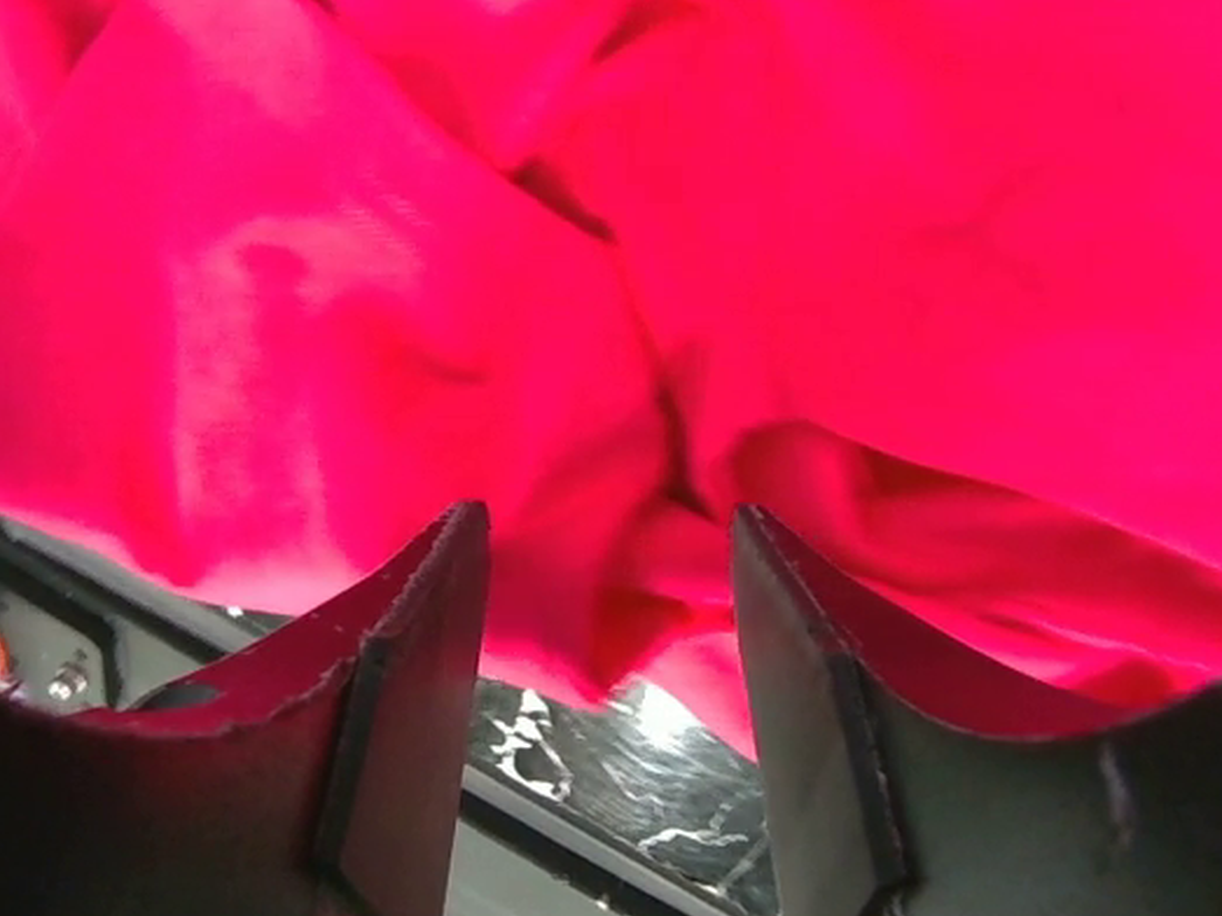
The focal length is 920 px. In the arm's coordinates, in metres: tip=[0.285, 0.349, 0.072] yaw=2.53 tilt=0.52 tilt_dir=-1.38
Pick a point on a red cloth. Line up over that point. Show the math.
Red cloth: pixel (611, 185)
Spot straight below the gripper: (652, 453)
Gap right in the picture ≈ -0.017 m
Gap up in the picture ≈ 0.042 m
Picture right, in the arm's axes = (cos(yaw), sin(yaw)) = (cos(2.53), sin(2.53)) = (-0.819, 0.574)
Picture up, in the arm's axes = (-sin(yaw), cos(yaw)) = (-0.574, -0.819)
Move = gap right × picture right + gap up × picture up = -0.017 × (-0.819, 0.574) + 0.042 × (-0.574, -0.819) = (-0.010, -0.044) m
Target = tip + move = (0.285, 0.349) + (-0.010, -0.044) = (0.275, 0.305) m
Distance to move = √((-0.010)² + (-0.044)²) = 0.045 m
Already lined up (within 0.02 m)? 0.045 ≥ 0.02, so no
